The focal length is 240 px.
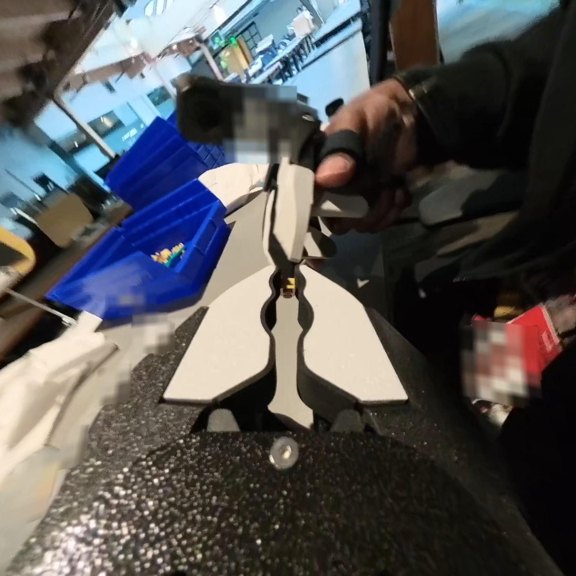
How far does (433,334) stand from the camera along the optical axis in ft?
0.632

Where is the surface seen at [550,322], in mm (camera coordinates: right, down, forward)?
(175, 23, 161)

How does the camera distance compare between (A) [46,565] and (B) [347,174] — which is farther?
(B) [347,174]

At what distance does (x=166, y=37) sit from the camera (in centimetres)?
474.5

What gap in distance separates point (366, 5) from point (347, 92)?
4.397 meters

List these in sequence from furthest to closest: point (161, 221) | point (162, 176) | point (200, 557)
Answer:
point (162, 176), point (161, 221), point (200, 557)

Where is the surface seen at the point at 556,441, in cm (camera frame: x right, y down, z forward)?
(14.2, 8.1, 12.8)

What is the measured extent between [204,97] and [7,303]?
2384mm

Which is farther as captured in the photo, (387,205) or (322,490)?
(387,205)

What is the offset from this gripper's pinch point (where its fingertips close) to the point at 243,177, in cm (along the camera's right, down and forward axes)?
(-9.7, -23.4, 39.1)

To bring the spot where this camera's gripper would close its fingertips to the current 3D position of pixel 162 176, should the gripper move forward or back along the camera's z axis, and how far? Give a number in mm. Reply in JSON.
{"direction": "forward", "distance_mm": 512}

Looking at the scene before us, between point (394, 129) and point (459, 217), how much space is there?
0.671 ft

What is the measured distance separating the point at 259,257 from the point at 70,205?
2.060 metres

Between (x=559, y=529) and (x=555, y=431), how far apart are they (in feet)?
0.148

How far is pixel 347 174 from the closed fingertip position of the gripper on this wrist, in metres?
0.074

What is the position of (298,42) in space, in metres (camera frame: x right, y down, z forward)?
(0.186, -4.294, 4.226)

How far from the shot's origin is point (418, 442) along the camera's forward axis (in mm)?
54

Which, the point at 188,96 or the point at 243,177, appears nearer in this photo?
the point at 188,96

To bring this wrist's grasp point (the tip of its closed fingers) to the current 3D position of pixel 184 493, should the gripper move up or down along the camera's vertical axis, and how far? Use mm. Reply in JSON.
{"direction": "down", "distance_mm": 48}

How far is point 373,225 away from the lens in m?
0.211

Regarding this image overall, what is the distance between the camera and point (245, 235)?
0.440 meters

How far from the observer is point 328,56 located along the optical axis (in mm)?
1931

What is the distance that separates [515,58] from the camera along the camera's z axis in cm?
18.0

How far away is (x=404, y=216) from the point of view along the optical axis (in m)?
0.363

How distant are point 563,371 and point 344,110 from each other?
0.216 meters

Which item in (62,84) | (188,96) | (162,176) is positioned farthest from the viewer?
(62,84)

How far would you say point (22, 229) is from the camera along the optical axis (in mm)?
4165
